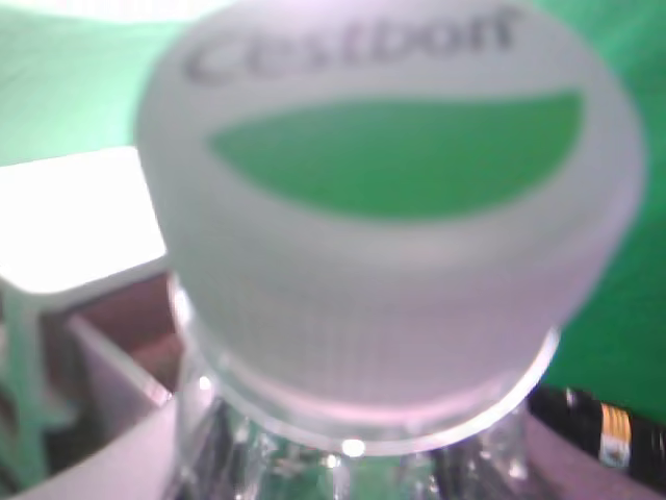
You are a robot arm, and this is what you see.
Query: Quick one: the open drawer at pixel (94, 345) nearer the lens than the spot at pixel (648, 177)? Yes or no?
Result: yes
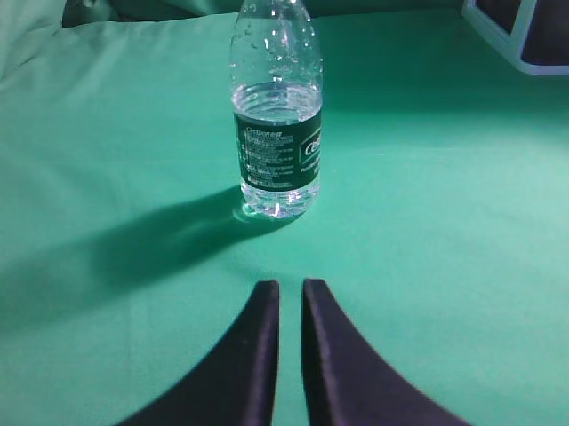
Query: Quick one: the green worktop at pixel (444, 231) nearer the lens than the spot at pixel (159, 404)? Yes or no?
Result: no
